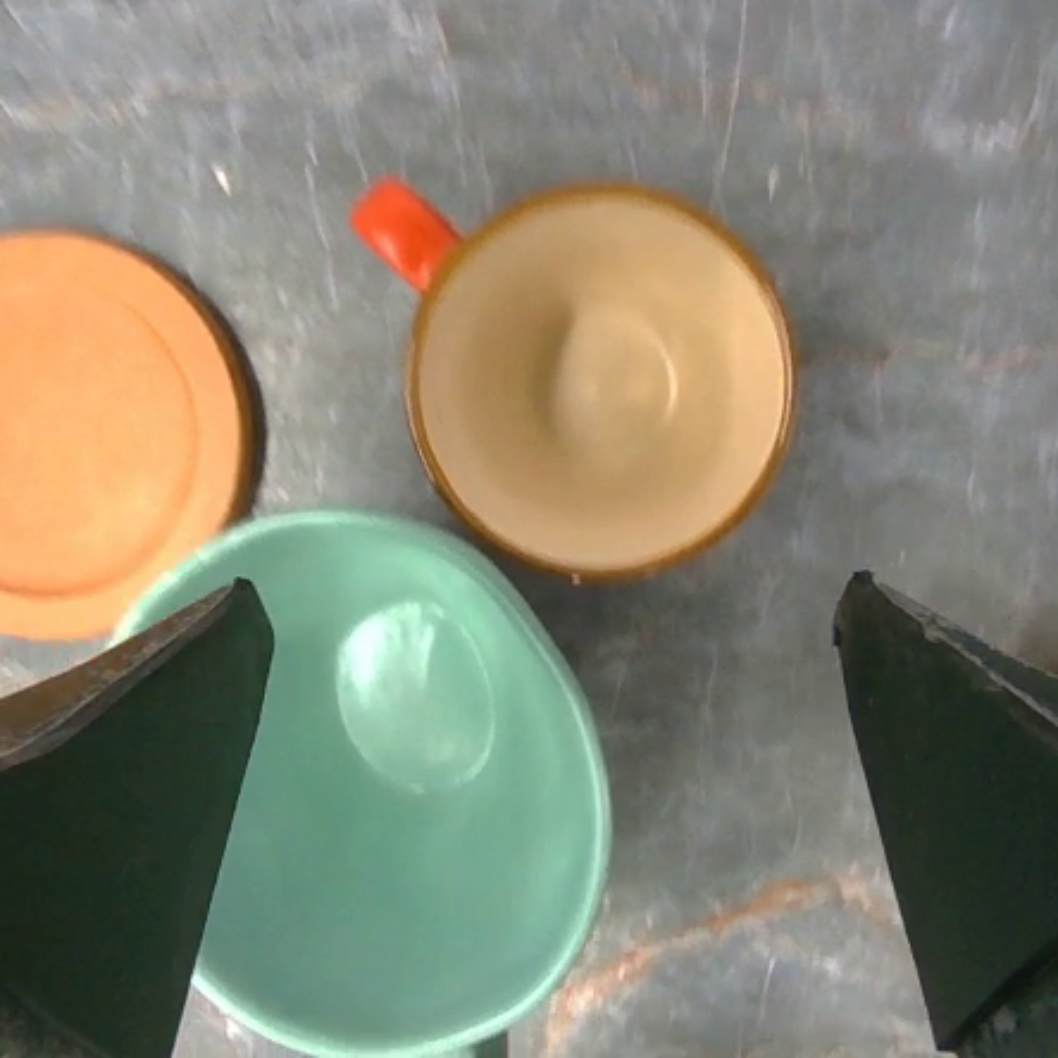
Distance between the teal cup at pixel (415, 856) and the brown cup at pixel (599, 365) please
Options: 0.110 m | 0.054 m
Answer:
0.110 m
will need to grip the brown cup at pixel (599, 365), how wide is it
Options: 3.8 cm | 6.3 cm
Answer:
6.3 cm
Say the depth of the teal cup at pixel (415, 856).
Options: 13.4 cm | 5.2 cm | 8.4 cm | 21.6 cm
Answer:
21.6 cm
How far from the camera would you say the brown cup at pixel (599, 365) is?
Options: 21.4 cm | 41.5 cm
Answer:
21.4 cm
